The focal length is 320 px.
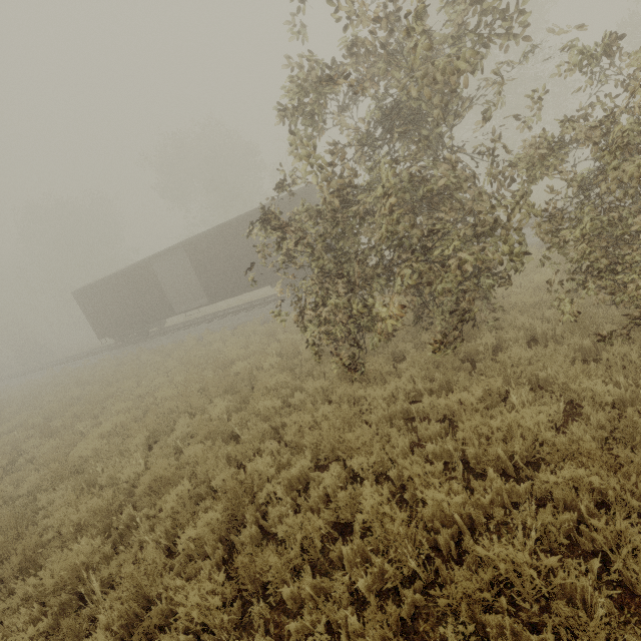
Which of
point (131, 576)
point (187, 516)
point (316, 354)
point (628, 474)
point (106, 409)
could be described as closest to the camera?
point (628, 474)

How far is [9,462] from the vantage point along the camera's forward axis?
9.93m

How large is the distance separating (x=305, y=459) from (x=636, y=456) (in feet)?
13.3

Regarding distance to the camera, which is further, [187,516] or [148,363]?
[148,363]

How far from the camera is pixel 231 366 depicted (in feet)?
37.4

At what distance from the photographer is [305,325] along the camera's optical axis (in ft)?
24.4

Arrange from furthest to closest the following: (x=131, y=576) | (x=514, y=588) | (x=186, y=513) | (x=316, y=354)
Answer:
(x=316, y=354) > (x=186, y=513) > (x=131, y=576) > (x=514, y=588)

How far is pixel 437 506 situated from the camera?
3.65 m

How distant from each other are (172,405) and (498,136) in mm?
9934

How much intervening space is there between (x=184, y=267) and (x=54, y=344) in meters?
31.7

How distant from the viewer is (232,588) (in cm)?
382

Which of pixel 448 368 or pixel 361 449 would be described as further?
pixel 448 368

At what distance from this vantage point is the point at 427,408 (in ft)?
17.8

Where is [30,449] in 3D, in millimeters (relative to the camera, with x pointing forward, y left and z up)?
(10445, 9450, -4194)

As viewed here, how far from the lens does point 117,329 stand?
21797 millimetres

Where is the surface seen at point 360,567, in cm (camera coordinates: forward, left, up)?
(361, -45, -278)

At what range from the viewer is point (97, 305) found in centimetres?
2156

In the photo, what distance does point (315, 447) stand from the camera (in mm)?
5730

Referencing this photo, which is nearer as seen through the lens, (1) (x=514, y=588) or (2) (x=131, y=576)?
(1) (x=514, y=588)

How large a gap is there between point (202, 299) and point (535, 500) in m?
21.3

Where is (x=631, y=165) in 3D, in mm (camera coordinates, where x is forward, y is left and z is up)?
(3920, -3804, 1893)

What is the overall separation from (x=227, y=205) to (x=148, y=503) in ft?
104
